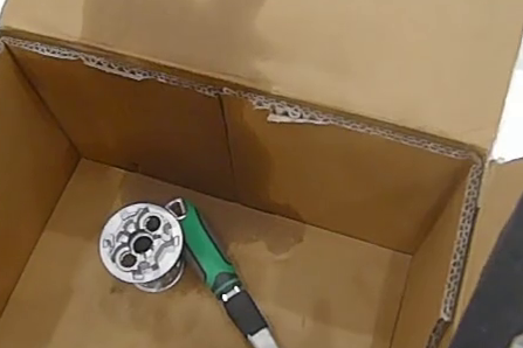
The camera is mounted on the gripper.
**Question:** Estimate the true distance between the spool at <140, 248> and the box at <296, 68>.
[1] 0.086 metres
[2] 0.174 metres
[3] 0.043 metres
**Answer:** 2

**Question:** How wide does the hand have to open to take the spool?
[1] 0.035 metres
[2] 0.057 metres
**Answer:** 2

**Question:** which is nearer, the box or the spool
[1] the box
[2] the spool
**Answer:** 1

